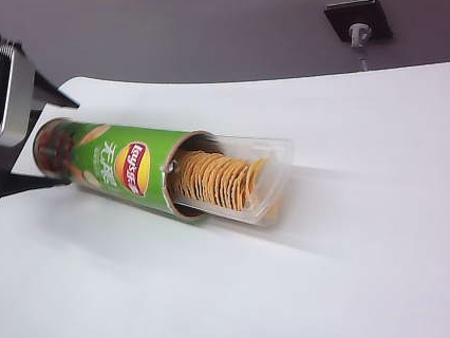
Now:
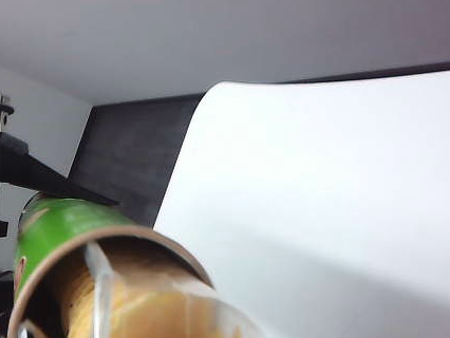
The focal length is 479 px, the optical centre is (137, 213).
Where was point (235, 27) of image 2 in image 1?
[79, 51]
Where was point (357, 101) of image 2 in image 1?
[193, 100]
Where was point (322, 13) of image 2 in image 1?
[157, 55]
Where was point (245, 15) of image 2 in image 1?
[91, 41]
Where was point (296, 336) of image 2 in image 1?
[129, 284]
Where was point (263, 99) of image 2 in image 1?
[114, 94]
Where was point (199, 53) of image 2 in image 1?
[41, 69]
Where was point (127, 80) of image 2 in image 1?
out of view
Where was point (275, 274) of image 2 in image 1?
[114, 235]
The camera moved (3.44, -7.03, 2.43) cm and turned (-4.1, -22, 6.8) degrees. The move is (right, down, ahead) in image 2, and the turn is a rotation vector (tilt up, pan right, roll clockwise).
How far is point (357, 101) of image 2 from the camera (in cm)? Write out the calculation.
Match in image 1: (193, 100)
Lens distortion: small
Without the rotation = (193, 100) rotated by (4.1, 22, -6.8) degrees = (383, 27)
Disparity in y = 27 - 101 = -74 px
Pixels from centre = 27 - 213 = -186 px
Depth = (focal length * move down - pixels from centre * move ahead) / disparity = (479 * (-7.03) - (-186) * 2.43) / (-74) = (-3367.37 - (-451.98)) / (-74) = -2915.39 / (-74) = 39.4 cm
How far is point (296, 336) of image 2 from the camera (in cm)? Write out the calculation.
Match in image 1: (129, 284)
Lens distortion: small
Without the rotation = (129, 284) rotated by (4.1, 22, -6.8) degrees = (327, 242)
Disparity in y = 242 - 336 = -94 px
Pixels from centre = 242 - 213 = 29 px
Depth = (focal length * move down - pixels from centre * move ahead) / disparity = (479 * (-7.03) - 29 * 2.43) / (-94) = (-3367.37 - 70.47) / (-94) = -3437.84 / (-94) = 36.6 cm
